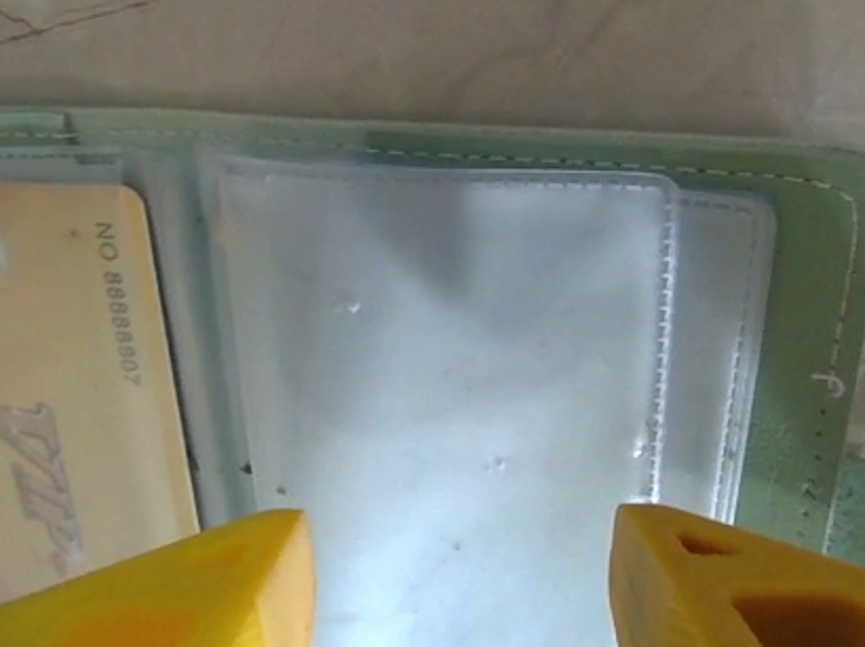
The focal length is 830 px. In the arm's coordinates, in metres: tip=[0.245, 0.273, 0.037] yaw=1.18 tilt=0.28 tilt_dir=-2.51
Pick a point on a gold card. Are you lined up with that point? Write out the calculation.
Gold card: at (3, 300)
Spot straight below the gripper: (488, 471)
Gap right in the picture ≈ -0.074 m
Gap up in the picture ≈ 0.017 m
Picture right, in the arm's axes = (cos(yaw), sin(yaw)) = (cos(1.18), sin(1.18)) = (0.381, 0.925)
Picture up, in the arm's axes = (-sin(yaw), cos(yaw)) = (-0.925, 0.381)
Move = gap right * picture right + gap up * picture up = -0.074 * (0.381, 0.925) + 0.017 * (-0.925, 0.381) = (-0.044, -0.062) m
Goal = tip + move = (0.245, 0.273) + (-0.044, -0.062) = (0.201, 0.211) m
Length of the move = sqrt((-0.044)^2 + (-0.062)^2) = 0.076 m
Lined up (within 0.02 m)? 0.076 >= 0.02, so no
